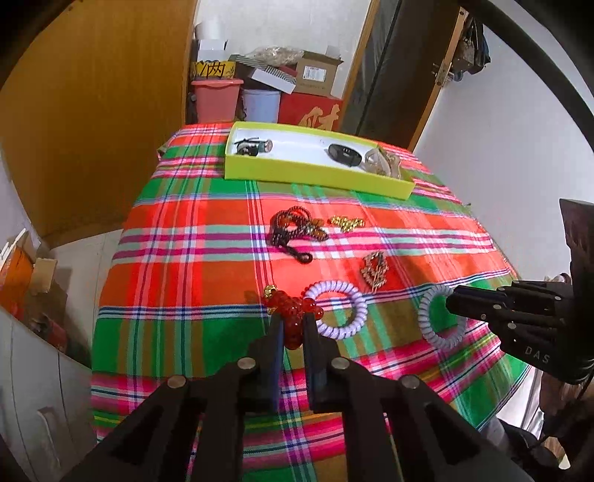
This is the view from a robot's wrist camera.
Q1. What is the distance between the camera and the surface at (250, 381) in millimeters? Digits only.
A1. 72

Q2. For the surface at (260, 388) and the surface at (188, 87), which is farther from the camera?
A2. surface at (188, 87)

Q3. Check if the surface at (360, 319) is closer to camera than the surface at (437, 195). True or false?
A3. True.

